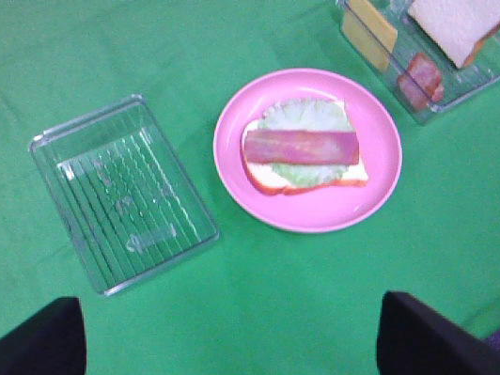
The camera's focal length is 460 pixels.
Projected onto the approach axis, the distance from the fingertips to the bacon at x=264, y=146 comes to 40.8 centimeters.
The straight-line distance between the gripper tips and the sandwich at x=300, y=149 is 41.5 centimeters.
Measured sideways from the fingers, the position of the bacon at x=264, y=146 is 4.5 centimeters right.
